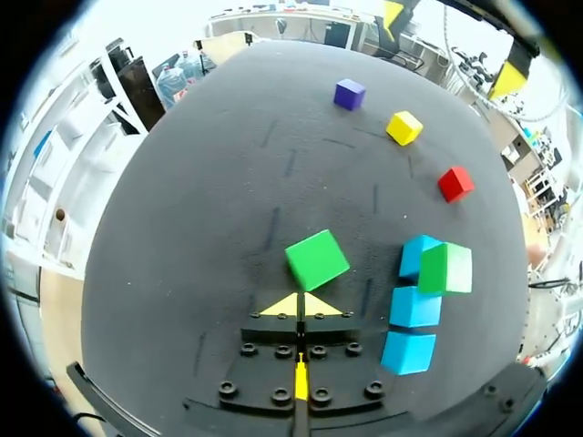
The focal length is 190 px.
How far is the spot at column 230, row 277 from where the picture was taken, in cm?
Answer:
13.4 cm
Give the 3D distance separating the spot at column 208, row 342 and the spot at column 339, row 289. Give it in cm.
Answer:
11.1 cm
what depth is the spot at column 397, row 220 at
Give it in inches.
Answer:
6.3 in
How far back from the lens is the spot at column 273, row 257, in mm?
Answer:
143 mm
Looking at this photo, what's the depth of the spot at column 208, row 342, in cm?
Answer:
11.3 cm
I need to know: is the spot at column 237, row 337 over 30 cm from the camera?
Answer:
No
